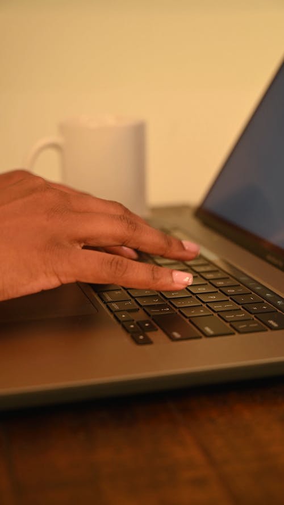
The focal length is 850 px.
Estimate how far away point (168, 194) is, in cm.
93.1
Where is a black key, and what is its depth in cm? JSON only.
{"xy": [176, 327], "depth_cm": 52.1}
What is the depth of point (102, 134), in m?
0.755
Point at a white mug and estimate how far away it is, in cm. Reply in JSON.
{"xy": [101, 157], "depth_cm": 76.3}
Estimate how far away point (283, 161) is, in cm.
68.3
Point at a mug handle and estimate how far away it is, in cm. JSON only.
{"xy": [40, 149], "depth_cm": 78.4}
